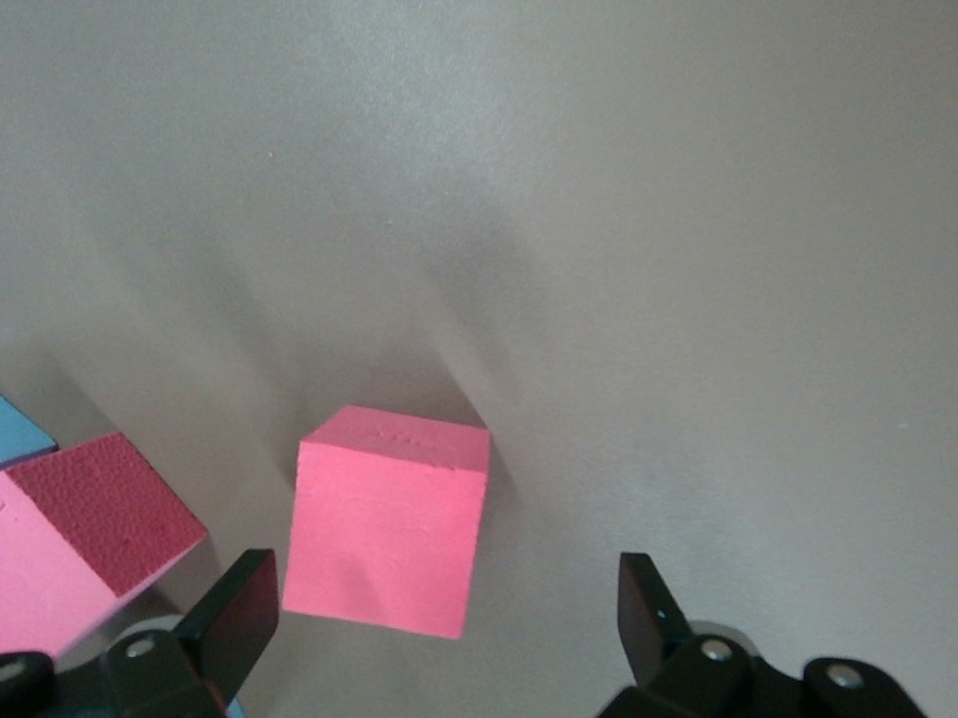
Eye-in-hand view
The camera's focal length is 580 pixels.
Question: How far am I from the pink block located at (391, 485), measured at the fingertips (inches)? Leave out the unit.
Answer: 1.5

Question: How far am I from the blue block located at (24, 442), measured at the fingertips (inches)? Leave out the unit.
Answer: 8.0

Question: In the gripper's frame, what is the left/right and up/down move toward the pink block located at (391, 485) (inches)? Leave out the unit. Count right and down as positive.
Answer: (-0.8, -0.8)

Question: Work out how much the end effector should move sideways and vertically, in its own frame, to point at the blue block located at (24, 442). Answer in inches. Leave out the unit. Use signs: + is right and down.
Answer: (-7.3, -0.9)

